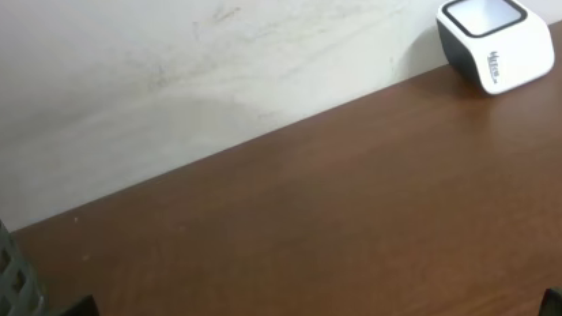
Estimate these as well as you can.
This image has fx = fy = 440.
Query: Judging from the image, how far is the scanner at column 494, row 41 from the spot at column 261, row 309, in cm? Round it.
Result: 36 centimetres
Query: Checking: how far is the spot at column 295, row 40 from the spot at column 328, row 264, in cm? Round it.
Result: 34 centimetres
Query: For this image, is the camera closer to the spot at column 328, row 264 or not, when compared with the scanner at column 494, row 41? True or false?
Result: True
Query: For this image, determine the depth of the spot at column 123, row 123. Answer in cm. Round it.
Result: 64 centimetres
